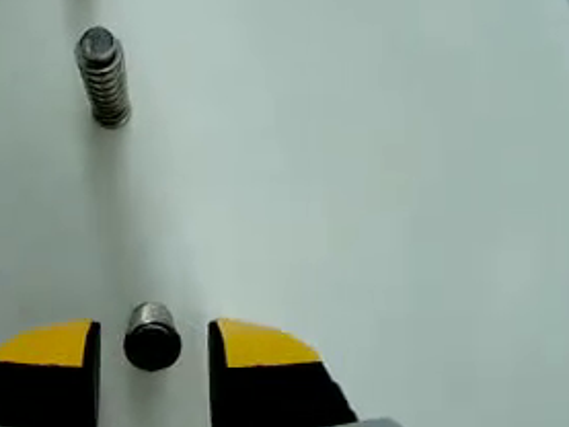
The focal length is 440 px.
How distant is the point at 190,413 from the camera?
0.538 ft

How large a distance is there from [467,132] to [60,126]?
207 mm

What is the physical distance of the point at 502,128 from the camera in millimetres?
234

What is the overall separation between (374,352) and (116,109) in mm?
155

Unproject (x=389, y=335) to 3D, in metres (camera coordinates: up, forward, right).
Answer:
(-0.057, 0.194, 0.051)

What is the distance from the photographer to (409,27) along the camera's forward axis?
0.23 m

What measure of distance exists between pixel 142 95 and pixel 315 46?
0.09 metres

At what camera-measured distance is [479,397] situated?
20.7 centimetres

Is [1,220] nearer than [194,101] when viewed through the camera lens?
Yes

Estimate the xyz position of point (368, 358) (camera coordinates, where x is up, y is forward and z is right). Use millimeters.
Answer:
(-66, 190, 41)

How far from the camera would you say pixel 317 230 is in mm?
190

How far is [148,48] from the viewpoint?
17.9 centimetres

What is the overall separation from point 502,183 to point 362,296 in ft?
0.35

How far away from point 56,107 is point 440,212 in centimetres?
18.9

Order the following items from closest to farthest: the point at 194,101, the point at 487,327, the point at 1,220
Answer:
the point at 1,220, the point at 194,101, the point at 487,327

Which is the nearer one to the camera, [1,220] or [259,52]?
[1,220]

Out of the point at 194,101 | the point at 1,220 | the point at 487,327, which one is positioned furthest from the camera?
the point at 487,327

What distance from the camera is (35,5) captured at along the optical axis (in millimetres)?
164

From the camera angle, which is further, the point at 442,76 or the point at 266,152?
the point at 442,76

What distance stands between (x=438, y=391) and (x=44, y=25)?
26.4cm

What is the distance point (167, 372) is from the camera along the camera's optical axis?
16.4cm

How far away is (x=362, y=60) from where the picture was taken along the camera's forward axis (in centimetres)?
21.1

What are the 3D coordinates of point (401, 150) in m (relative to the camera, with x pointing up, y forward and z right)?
(0.028, 0.209, 0.059)
